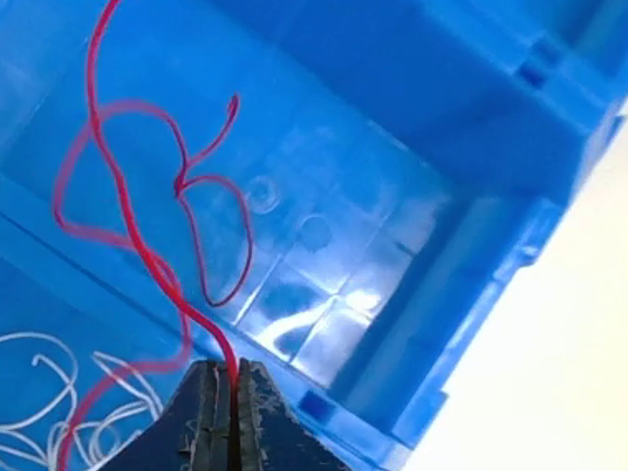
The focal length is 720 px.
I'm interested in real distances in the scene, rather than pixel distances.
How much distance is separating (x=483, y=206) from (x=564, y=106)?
97 millimetres

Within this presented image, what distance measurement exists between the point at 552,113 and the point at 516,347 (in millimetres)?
152

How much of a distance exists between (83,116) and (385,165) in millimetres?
148

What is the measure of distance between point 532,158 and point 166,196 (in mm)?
163

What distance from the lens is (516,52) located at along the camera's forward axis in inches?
10.44

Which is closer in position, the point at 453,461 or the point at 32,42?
the point at 32,42

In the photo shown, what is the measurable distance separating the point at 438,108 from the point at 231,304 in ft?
0.424

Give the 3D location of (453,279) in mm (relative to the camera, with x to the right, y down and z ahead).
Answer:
(64, 21, 343)

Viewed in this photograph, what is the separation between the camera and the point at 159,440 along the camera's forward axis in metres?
0.095

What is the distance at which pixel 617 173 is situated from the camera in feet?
1.316

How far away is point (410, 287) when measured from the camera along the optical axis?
366 millimetres

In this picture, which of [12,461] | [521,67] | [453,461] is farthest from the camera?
[453,461]

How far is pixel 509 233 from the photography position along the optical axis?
33.0cm

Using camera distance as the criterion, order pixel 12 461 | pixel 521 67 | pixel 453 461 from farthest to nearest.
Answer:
pixel 453 461 → pixel 12 461 → pixel 521 67

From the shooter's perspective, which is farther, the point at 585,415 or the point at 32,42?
the point at 585,415

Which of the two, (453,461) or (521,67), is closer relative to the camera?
(521,67)

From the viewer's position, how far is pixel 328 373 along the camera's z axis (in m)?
0.356

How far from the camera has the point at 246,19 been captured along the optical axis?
13.51 inches

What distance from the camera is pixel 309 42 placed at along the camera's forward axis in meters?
0.329

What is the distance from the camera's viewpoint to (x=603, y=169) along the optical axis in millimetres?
399

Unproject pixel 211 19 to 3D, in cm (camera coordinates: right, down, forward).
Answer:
(-5.0, -10.3, 34.7)

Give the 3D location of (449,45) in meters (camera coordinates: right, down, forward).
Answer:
(0.048, -0.067, 0.268)

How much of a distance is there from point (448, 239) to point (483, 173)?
40 mm
